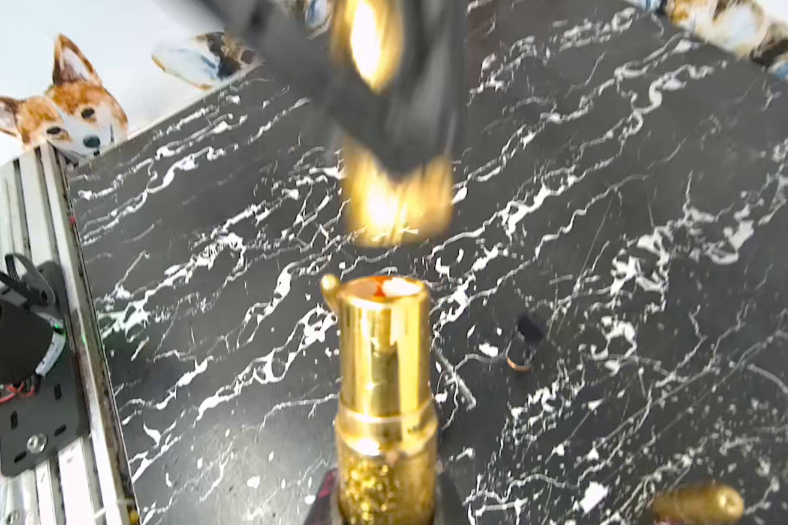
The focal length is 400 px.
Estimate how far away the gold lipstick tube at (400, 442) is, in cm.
7.2
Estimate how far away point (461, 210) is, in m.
0.396
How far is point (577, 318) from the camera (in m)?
0.328
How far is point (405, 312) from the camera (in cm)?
6.7
